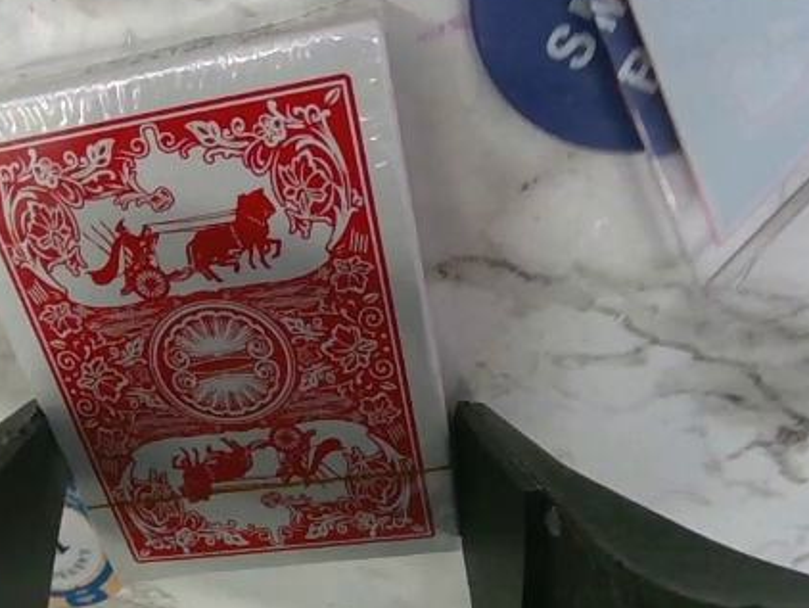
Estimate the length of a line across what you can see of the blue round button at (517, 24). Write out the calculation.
Physical span ≈ 1.5 cm
Edge pixels: (475, 40), (586, 0)
Span in pixels = sqrt((586 - 475)^2 + (40 - 0)^2) = 118 px
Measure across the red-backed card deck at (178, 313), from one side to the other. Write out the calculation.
Physical span ≈ 6.2 cm
Edge pixels: (12, 344), (421, 270)
Span in pixels = sqrt((421 - 12)^2 + (344 - 270)^2) = 416 px
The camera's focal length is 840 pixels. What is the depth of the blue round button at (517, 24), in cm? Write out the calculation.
Depth = focal length * physical span / span in pixels = 840 * 1.5 / 118 = 10.7 cm
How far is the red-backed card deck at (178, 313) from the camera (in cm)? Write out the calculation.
Depth = focal length * physical span / span in pixels = 840 * 6.2 / 416 = 12.5 cm
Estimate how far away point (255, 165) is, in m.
0.109
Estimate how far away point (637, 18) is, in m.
0.105
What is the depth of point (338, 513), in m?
0.138
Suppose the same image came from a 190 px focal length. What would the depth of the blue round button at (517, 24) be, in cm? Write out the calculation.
Depth = focal length * physical span / span in pixels = 190 * 1.5 / 118 = 2.4 cm
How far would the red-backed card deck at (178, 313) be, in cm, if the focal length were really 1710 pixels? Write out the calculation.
Depth = focal length * physical span / span in pixels = 1710 * 6.2 / 416 = 25.5 cm
